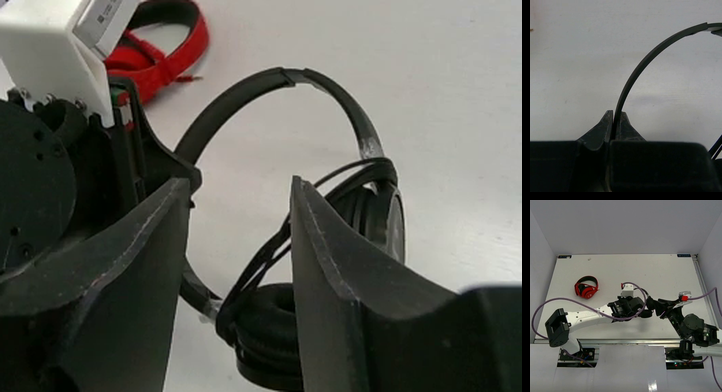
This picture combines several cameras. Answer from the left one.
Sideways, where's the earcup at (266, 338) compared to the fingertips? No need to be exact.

1 centimeter right

